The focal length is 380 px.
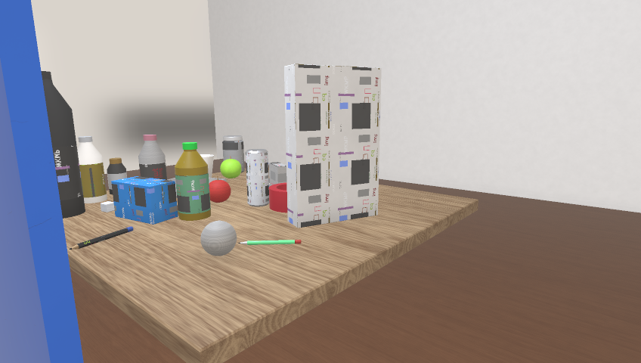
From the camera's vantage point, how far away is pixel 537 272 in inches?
79.18

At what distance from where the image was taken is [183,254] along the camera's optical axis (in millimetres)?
628

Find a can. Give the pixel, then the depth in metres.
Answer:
[257,177], 0.899 metres

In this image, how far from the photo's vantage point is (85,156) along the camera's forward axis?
93.8 cm

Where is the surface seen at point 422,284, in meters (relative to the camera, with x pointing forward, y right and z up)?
(1.885, 0.501, -0.509)

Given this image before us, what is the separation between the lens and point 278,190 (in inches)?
34.12

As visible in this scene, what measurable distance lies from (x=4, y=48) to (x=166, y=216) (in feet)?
2.013

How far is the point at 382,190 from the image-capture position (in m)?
1.084

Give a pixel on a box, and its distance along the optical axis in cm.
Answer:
(332,142), 75.7 cm

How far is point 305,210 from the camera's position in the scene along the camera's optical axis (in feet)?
2.481

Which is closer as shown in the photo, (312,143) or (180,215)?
(312,143)

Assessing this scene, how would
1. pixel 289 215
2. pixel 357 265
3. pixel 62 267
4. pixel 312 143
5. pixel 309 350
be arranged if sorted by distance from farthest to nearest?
pixel 309 350 > pixel 289 215 > pixel 312 143 > pixel 357 265 > pixel 62 267

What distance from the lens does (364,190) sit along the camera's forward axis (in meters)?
0.813

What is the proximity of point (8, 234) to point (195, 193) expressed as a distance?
1.639 feet

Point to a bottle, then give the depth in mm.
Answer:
[192, 184], 796 mm

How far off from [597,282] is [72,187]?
88.39 inches

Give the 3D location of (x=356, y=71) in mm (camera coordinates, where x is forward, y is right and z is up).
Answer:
(754, 71, 217)

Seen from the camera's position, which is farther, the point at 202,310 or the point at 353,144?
the point at 353,144

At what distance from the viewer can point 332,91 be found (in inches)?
29.06

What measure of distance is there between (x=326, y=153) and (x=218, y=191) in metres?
0.323
